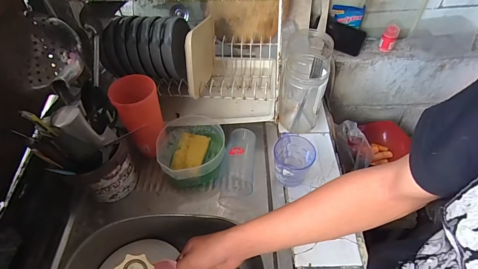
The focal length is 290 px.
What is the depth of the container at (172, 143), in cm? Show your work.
Endpoints: (155, 147), (224, 147)
Actual size ~ 15.2 cm
Size in the image = 224 - 155 = 69 px
Distance from the camera = focal length * actual size / size in the image = 290 * 15.2 / 69 = 63.9 cm
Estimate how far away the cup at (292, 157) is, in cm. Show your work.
Endpoints: (294, 134), (294, 187)
Actual size ~ 10.6 cm
Size in the image = 187 - 134 = 53 px
Distance from the camera = focal length * actual size / size in the image = 290 * 10.6 / 53 = 58.0 cm
